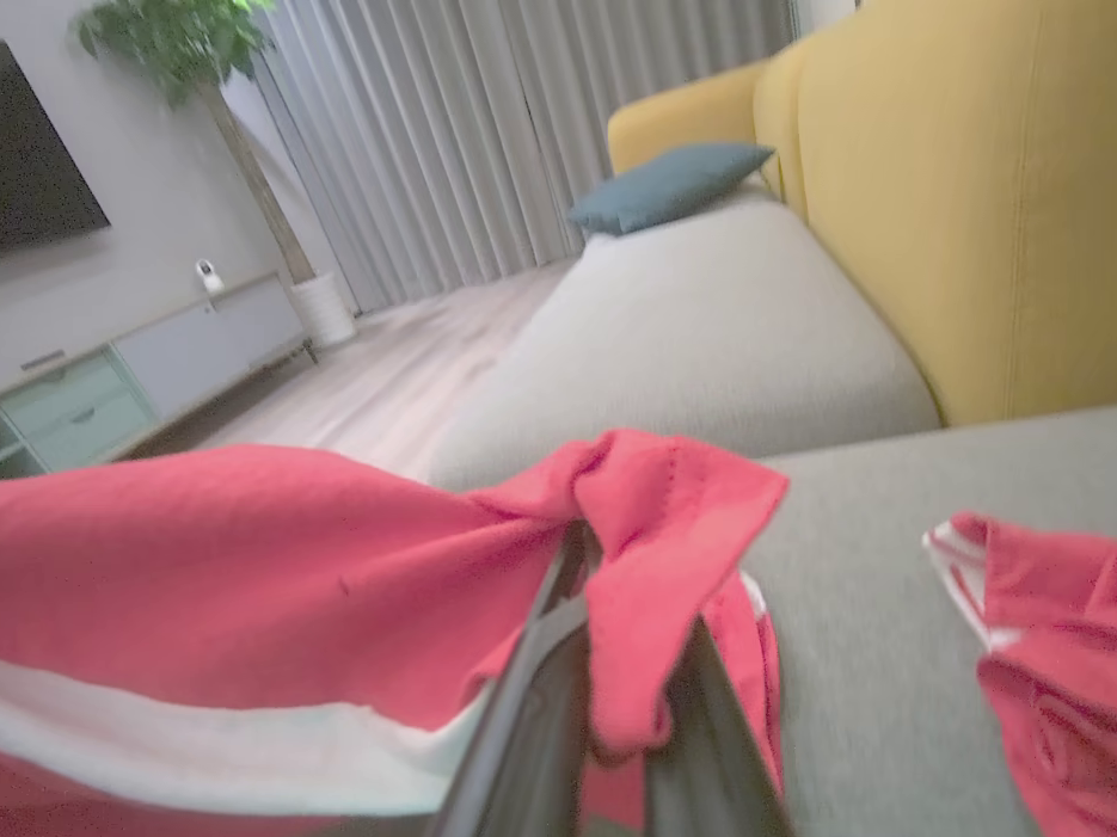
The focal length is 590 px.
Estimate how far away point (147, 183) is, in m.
2.598
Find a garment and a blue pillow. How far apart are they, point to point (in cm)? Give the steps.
Garment: at (180, 642), depth ≈ 11.8 cm
Blue pillow: at (652, 195), depth ≈ 153.2 cm
Offset in the image plane ≈ 79.8 cm
Depth offset = 153.2 - 11.8 = 141.4 cm
Straight-line distance = √(offset in the image plane² + depth offset²) = √(79.8² + 141.4²) = 162.4 cm
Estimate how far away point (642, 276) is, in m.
1.038
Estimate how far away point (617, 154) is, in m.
2.641
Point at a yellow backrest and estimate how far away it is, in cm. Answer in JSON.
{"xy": [1072, 168], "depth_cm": 38.4}
